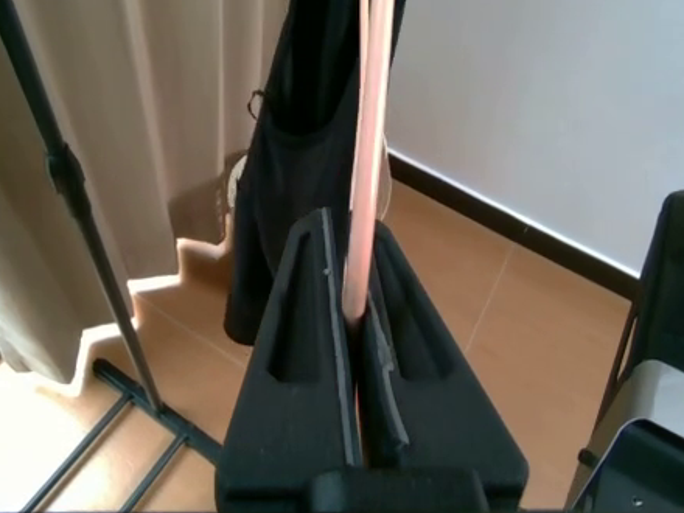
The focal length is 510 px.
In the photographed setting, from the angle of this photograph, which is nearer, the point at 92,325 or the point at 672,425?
the point at 672,425

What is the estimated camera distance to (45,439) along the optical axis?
1067mm

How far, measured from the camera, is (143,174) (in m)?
0.980

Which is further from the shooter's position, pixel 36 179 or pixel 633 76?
pixel 633 76

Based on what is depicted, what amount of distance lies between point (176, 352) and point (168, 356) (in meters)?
0.022

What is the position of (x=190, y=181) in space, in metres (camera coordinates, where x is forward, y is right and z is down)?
(1.138, -0.350, -0.174)

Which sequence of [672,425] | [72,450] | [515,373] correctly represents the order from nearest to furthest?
1. [672,425]
2. [72,450]
3. [515,373]

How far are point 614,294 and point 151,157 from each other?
1398 mm

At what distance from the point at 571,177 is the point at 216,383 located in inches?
44.40

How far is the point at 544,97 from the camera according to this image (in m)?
1.379

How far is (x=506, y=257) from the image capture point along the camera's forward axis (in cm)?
163.6

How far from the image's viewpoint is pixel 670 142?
1.293 meters

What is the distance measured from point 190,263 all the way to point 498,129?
3.183ft

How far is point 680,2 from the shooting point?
1106 mm

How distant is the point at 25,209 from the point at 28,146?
12.2cm

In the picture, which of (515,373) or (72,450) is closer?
(72,450)

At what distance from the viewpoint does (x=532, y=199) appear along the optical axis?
158.9cm

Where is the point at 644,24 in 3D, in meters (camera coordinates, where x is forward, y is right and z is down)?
(1.163, 0.670, -0.518)

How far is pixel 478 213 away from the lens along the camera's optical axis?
1.683m

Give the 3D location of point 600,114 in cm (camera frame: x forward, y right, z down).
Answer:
(133.4, 65.9, -36.5)

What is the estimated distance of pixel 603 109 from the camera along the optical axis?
52.04 inches

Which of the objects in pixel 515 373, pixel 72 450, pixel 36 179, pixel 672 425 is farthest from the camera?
pixel 515 373

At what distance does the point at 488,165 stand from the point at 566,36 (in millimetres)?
428
